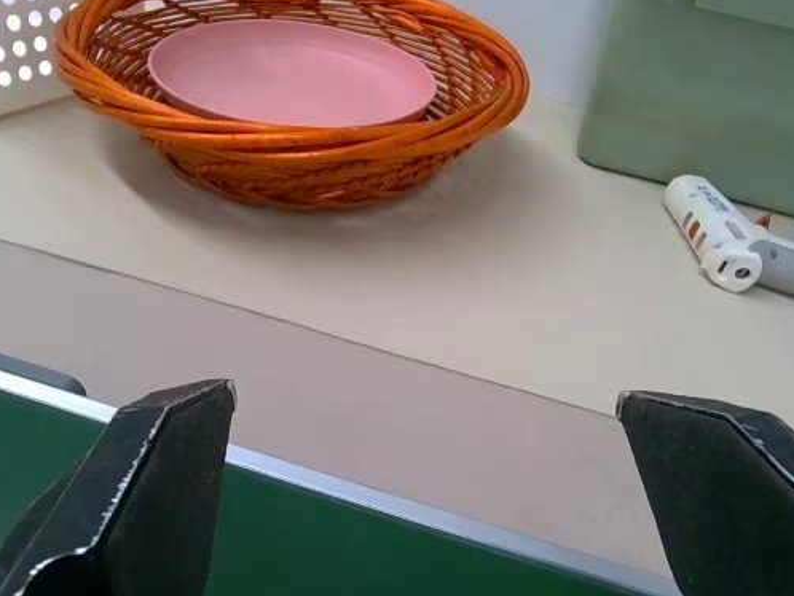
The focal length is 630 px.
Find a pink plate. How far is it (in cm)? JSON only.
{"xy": [259, 70], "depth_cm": 40.3}
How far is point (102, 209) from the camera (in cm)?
30.8
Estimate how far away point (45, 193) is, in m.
0.313
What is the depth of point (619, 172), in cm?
44.8
